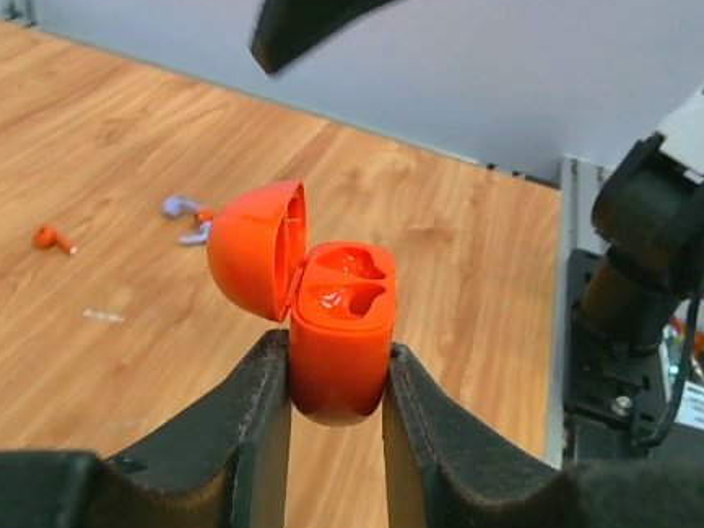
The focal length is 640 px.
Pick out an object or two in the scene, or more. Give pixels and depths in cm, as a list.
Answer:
- orange charging case [342,340]: 11.5 cm

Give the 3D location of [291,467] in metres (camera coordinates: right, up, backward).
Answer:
(-0.034, -0.113, -0.351)

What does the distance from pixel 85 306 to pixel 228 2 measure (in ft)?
1.618

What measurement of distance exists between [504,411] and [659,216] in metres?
0.157

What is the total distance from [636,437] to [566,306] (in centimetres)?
13.1

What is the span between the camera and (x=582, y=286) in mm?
529

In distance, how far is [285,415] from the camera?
12.3 cm

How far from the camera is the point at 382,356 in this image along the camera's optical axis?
120 millimetres

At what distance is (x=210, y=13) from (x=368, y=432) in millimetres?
604

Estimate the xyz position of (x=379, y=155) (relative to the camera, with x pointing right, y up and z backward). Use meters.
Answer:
(0.028, 0.113, -0.665)

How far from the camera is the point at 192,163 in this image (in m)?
0.583

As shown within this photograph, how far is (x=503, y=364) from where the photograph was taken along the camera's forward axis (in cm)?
44.9

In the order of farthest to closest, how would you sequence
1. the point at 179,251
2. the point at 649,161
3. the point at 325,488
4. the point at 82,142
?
the point at 82,142 > the point at 179,251 > the point at 649,161 > the point at 325,488

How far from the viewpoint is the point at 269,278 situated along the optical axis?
0.115m

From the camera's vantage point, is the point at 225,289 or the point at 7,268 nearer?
the point at 225,289

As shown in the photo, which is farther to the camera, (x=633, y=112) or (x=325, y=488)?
(x=633, y=112)

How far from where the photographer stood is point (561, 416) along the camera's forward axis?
423 mm

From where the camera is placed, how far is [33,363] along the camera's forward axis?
372 mm
